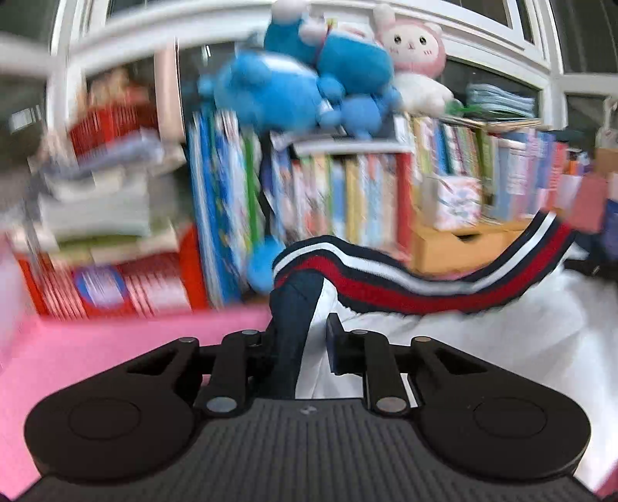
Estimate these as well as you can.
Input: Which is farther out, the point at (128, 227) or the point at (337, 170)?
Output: The point at (337, 170)
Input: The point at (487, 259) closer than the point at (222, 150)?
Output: No
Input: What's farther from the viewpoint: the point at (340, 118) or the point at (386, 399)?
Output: The point at (340, 118)
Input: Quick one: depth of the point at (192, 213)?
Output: About 39.5 cm
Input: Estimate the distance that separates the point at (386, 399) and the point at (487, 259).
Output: About 58.6 cm
